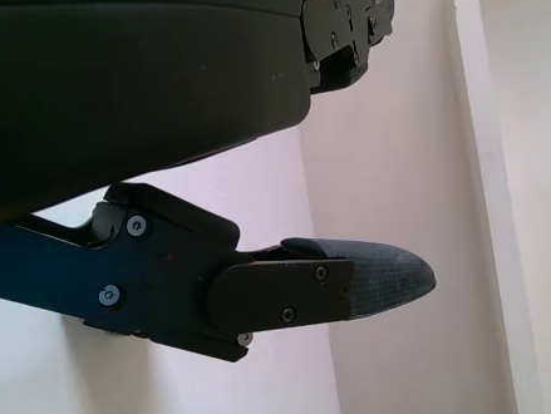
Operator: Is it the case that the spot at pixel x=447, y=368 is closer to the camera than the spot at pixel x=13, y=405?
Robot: no
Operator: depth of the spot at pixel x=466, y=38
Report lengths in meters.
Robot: 0.401 m from the camera.
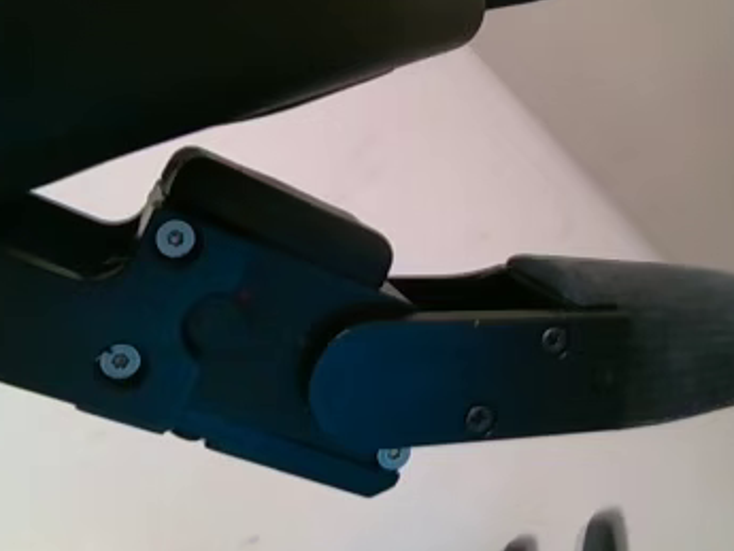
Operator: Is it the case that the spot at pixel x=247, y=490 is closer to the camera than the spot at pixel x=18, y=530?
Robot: no
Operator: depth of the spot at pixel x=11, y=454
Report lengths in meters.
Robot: 0.316 m from the camera.
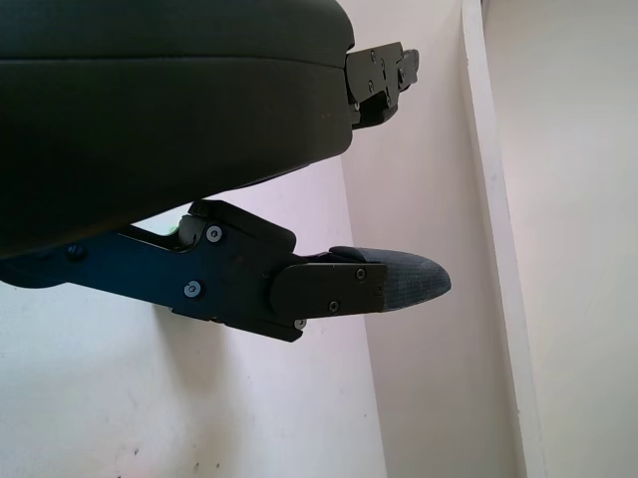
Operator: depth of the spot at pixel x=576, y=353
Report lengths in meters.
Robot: 0.510 m from the camera.
